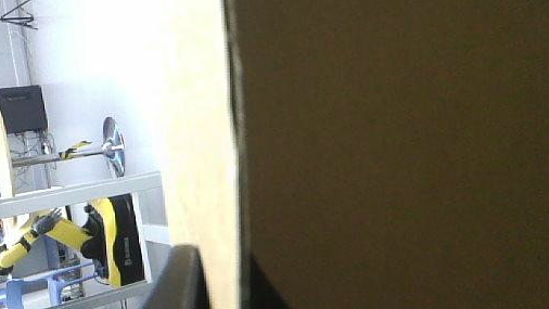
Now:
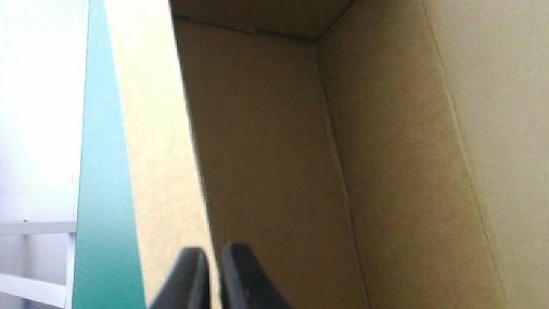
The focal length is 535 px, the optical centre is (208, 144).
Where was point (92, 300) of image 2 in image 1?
hidden
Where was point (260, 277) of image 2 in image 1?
on the gripper
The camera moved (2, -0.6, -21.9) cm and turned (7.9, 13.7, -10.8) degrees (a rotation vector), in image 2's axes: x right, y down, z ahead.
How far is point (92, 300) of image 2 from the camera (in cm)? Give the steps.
Same point in image 1: hidden, so can't triangulate
Depth by eye ≈ 71.6 cm
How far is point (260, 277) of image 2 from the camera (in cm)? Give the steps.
Same point in image 1: it moves with the camera, so can't triangulate
Depth by eye ≈ 9.9 cm
